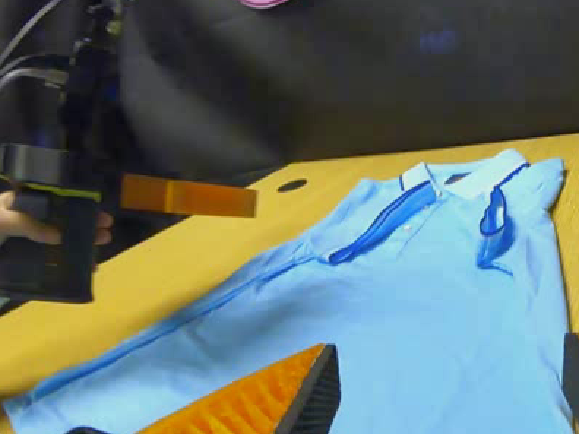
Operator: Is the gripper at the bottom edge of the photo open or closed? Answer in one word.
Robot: Open
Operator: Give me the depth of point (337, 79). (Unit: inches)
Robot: 29.7 inches
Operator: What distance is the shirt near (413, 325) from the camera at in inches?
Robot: 12.6 inches
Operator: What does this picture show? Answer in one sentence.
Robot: A light blue collared shirt is spread out on a yellow-brown table, with a hand-held gripper device reaching in from the left and a dark backdrop behind.
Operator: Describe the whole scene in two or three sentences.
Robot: A light blue shirt with darker blue trim inside its open collar lies spread on a yellow-brown tabletop, one sleeve stretched out toward the lower left. On the left, a hand holds a black device with an orange finger, and parts of another gripper with an orange finger show along the bottom edge. A dark, creased backdrop hangs behind the table.
